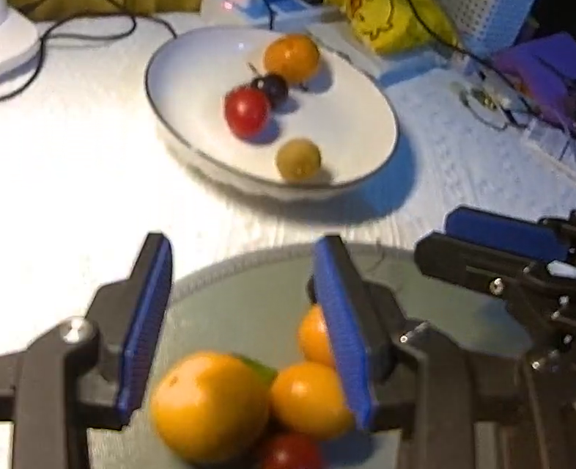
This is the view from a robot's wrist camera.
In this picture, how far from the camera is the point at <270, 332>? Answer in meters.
It's roughly 0.213 meters from the lens.
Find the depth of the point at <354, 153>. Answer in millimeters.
Close to 305 millimeters.
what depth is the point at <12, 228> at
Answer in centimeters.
I'd estimate 19.9 centimeters.
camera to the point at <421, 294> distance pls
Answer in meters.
0.252 meters from the camera.
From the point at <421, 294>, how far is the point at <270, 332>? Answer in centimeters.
I get 9.4 centimeters.
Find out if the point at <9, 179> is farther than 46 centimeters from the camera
No.
